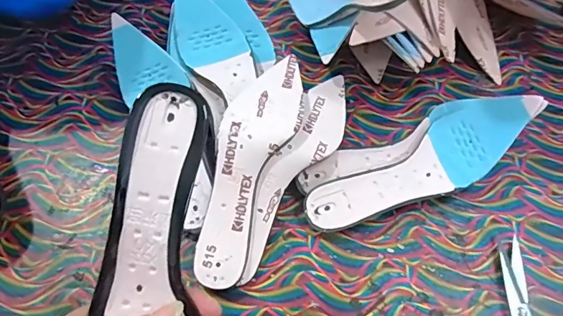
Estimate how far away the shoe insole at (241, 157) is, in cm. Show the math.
Edges: (289, 55), (204, 286)
Physical span ≈ 24.9 cm
Apparent span = √((289 - 204)² + (286 - 55)²) = 246 px
Focal length ≈ 450 px
Distance from the camera = focal length × physical span / apparent span = 450 × 24.9 / 246 = 45.5 cm
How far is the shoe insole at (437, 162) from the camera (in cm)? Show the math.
Edges: (305, 212), (547, 103)
Physical span ≈ 27.5 cm
Apparent span = √((547 - 305)² + (212 - 103)²) = 265 px
Distance from the camera = focal length × physical span / apparent span = 450 × 27.5 / 265 = 46.7 cm
